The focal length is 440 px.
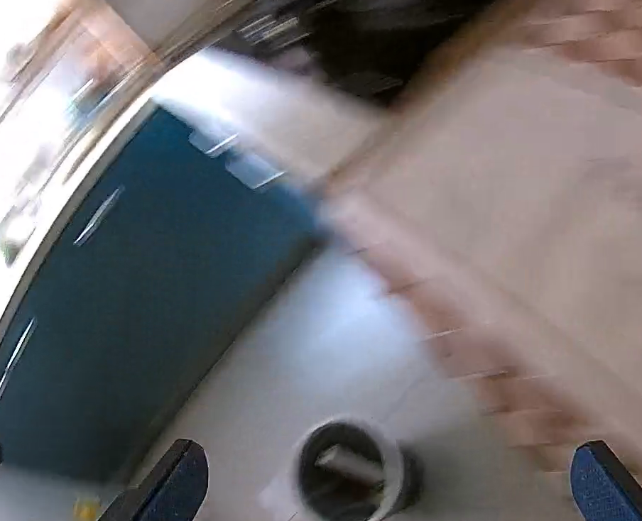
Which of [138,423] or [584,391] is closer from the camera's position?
[584,391]

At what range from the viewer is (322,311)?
1334 millimetres

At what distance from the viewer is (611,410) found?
0.721 ft

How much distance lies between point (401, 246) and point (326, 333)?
957 mm

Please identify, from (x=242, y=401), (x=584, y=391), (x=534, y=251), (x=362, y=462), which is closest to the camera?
(x=584, y=391)

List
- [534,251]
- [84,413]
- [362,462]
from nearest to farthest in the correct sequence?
[534,251] → [362,462] → [84,413]

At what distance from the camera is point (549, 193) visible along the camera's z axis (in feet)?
1.03

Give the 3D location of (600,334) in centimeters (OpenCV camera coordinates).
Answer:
(18.0, 4.5, 24.5)

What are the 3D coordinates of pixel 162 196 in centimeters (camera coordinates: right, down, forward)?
(-38.1, -15.6, 101.4)

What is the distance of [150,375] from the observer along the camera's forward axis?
124.8 cm

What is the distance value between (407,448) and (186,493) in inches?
39.85

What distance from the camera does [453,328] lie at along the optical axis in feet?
1.08

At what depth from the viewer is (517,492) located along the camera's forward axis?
0.81m

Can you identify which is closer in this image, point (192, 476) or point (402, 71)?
point (192, 476)

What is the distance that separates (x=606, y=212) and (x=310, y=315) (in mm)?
1116

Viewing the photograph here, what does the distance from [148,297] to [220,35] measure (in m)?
0.67

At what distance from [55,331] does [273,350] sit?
2.203ft

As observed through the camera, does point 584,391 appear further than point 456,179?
No

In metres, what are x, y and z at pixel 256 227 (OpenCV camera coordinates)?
(-0.178, -0.092, 1.224)

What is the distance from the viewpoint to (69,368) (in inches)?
41.68

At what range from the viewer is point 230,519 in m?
1.17

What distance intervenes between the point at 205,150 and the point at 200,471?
3.264ft

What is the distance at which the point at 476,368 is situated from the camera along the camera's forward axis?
350 mm
